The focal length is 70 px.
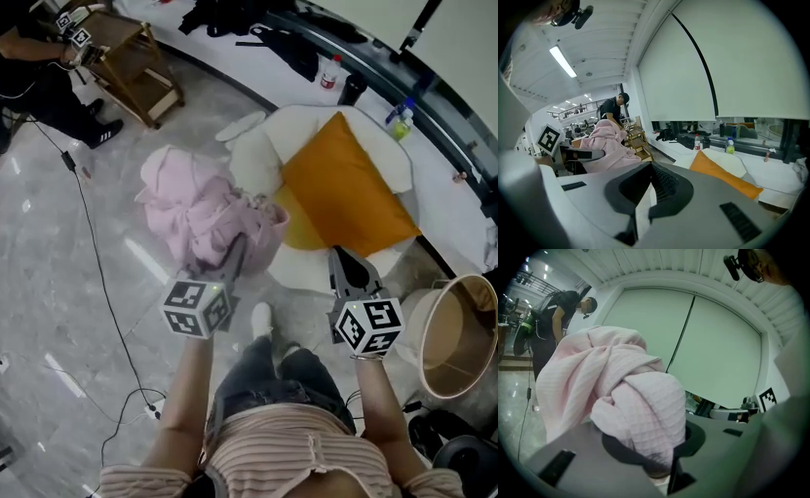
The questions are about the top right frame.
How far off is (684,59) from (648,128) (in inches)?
70.61

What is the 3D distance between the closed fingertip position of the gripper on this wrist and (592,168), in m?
0.172

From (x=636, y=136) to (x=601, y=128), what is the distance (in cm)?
164.2

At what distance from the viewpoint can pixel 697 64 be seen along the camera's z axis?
59.8cm

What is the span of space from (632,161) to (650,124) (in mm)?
1960

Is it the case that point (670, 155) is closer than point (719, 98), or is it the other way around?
point (719, 98)

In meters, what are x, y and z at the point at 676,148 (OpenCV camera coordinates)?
(0.356, 0.367, 1.078)

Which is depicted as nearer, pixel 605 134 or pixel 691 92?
pixel 605 134

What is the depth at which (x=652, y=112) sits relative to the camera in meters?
1.848

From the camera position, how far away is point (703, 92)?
0.664 meters

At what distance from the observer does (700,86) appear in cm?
67.0

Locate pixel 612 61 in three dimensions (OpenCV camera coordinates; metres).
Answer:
(-1.230, -1.922, 1.652)

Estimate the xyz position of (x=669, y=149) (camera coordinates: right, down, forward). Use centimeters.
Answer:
(28.2, 44.2, 126.1)

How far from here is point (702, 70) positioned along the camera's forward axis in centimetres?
57.8

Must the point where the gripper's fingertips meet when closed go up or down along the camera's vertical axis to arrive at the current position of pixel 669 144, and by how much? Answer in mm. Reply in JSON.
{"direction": "down", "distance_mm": 283}

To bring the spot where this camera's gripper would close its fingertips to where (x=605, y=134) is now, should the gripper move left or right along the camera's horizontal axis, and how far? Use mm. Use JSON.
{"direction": "left", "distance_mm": 145}

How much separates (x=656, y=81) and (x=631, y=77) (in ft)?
3.665

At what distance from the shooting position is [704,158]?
44.6 centimetres

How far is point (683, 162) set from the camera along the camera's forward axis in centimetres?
63.9

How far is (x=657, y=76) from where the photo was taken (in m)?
1.263

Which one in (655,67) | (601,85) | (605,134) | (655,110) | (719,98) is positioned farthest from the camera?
(601,85)

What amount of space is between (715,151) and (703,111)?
443mm

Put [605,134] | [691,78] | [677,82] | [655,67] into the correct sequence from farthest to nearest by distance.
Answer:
[655,67] > [677,82] > [691,78] > [605,134]

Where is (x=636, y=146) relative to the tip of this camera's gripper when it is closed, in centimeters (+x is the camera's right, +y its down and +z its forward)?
(-28.8, 31.3, 111.0)

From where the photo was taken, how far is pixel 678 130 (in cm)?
142.0

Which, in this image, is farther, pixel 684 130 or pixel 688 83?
pixel 684 130

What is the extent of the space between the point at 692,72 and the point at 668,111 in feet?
2.429
